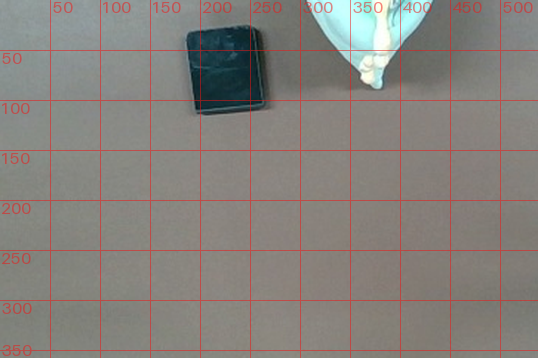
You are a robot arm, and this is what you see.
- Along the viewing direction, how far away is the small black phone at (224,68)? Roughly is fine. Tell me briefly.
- Maybe 588 mm.
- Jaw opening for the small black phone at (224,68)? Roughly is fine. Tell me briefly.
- 75 mm
